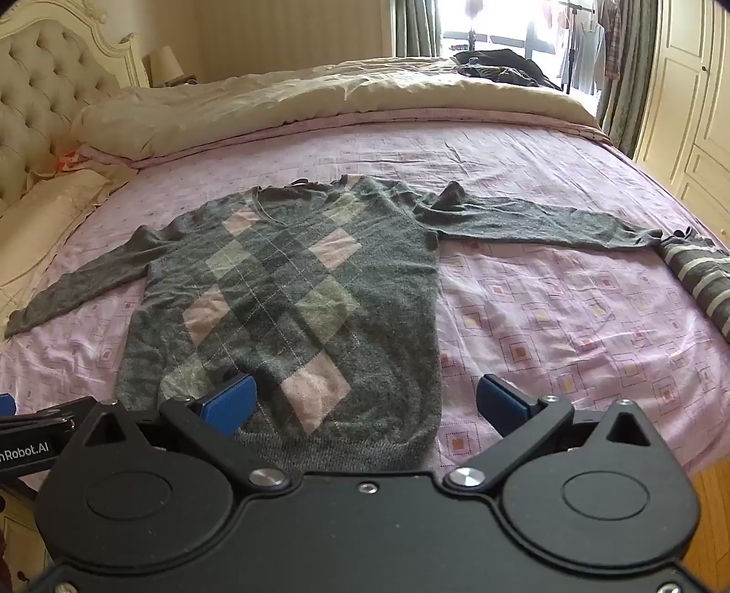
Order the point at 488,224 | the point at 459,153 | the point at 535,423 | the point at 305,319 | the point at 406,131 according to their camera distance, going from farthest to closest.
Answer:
the point at 406,131, the point at 459,153, the point at 488,224, the point at 305,319, the point at 535,423

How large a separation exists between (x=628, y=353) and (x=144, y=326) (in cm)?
54.4

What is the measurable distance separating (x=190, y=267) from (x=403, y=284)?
0.288m

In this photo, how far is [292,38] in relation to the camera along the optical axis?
174.2 cm

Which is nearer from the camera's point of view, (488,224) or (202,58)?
(488,224)

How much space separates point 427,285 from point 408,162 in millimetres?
347

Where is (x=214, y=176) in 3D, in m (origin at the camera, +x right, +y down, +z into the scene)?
(-0.335, -0.264, 0.652)

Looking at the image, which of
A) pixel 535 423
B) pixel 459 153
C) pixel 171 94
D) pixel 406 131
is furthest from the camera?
pixel 171 94

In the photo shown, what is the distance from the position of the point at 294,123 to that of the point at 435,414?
0.807m

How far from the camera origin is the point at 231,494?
49mm

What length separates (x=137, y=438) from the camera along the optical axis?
0.062 meters

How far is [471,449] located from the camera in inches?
9.87

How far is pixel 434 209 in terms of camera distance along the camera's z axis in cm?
46.2

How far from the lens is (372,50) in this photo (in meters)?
1.743

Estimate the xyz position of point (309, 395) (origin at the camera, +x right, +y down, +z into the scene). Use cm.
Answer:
(-5.3, 8.5, 28.7)

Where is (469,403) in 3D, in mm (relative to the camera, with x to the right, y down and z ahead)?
(88, 92, 279)

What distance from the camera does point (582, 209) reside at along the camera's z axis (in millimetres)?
478

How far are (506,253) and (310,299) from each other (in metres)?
0.247

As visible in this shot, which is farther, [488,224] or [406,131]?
[406,131]

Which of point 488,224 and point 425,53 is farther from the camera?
point 425,53

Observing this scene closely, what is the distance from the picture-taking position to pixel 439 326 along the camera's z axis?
0.332 m

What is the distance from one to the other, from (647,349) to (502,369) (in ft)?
0.592

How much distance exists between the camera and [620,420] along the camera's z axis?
6.8cm
